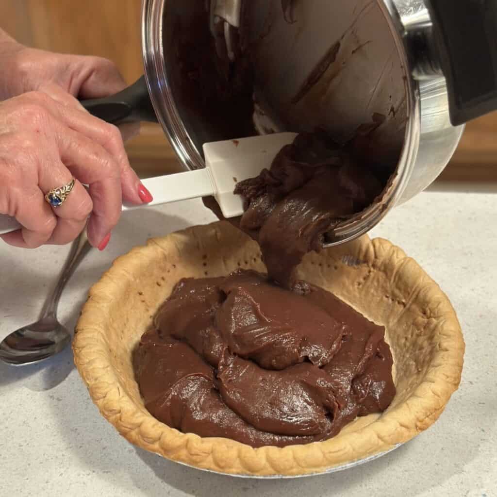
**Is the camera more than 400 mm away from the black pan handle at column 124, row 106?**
Yes.

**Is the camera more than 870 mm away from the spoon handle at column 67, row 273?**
No.

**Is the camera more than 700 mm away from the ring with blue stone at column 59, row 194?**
No.

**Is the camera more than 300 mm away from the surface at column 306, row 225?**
Yes.

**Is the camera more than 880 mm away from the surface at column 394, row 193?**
No.

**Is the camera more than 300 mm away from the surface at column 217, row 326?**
Yes.

